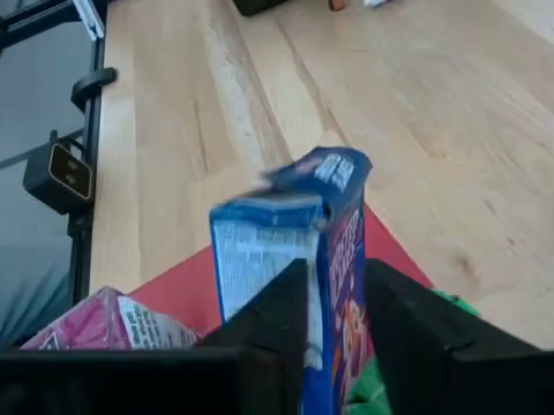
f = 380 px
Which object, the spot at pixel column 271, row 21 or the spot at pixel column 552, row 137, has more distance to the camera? the spot at pixel column 271, row 21
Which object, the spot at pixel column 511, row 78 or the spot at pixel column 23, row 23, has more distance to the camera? the spot at pixel column 23, row 23
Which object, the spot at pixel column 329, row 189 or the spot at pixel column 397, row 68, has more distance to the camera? the spot at pixel column 397, row 68
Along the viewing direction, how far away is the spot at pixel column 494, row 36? 12.5 inches
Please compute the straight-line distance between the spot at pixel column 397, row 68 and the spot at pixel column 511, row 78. 3.7 inches
